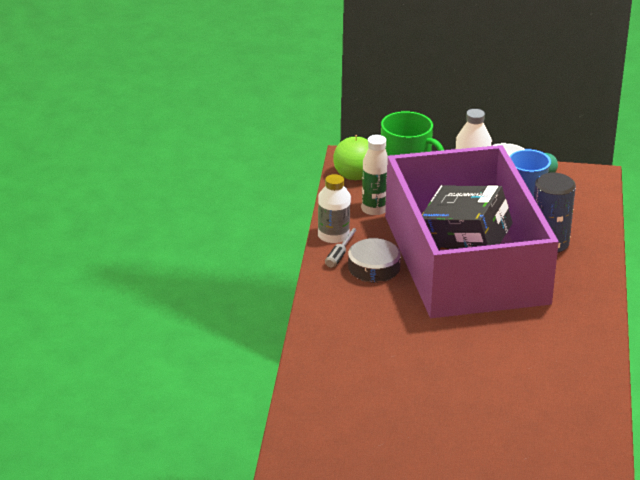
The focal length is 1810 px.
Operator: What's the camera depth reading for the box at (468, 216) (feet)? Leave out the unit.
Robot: 9.4
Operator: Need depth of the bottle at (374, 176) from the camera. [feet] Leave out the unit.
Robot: 10.0
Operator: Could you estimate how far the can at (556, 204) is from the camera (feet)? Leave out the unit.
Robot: 9.7
